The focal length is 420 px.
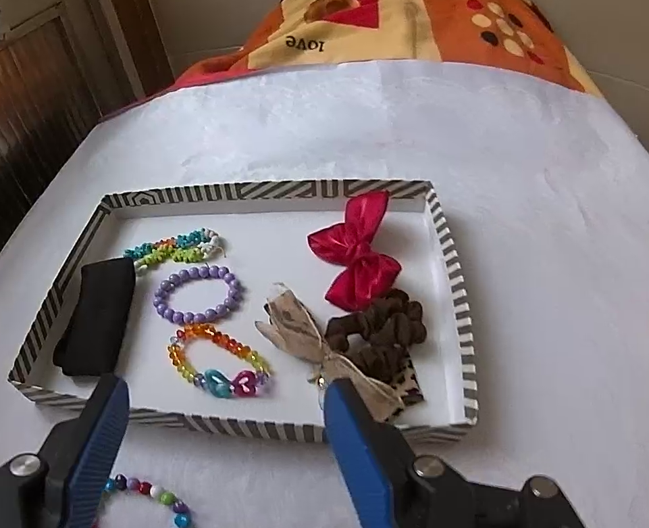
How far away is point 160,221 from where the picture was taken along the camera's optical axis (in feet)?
1.309

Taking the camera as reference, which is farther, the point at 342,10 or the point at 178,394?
the point at 342,10

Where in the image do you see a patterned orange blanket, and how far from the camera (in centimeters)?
[403, 12], 52.2 centimeters

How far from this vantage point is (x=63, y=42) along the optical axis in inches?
21.44

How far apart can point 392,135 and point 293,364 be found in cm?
28.3

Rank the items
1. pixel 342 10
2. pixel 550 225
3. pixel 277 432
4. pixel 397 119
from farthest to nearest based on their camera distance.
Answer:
pixel 342 10
pixel 397 119
pixel 550 225
pixel 277 432

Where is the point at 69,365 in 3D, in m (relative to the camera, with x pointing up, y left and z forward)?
(-0.078, 0.190, 0.263)

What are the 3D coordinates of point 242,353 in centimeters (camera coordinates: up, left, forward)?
(-6.5, 5.8, 29.0)

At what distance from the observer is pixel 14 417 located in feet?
0.812

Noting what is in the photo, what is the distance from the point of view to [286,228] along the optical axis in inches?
15.09

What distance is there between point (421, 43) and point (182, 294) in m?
0.443

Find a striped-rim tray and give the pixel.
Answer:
(261, 191)

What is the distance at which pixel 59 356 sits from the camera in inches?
10.50

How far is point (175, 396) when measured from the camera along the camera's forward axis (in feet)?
0.884

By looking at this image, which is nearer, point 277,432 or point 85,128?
point 277,432

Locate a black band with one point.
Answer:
[100,323]

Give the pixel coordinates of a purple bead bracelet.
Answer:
[197, 295]

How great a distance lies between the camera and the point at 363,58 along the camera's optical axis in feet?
1.604

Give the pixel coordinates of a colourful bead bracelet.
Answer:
(140, 522)

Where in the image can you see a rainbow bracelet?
(217, 360)

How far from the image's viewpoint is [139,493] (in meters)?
0.220

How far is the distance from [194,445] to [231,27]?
2.673ft
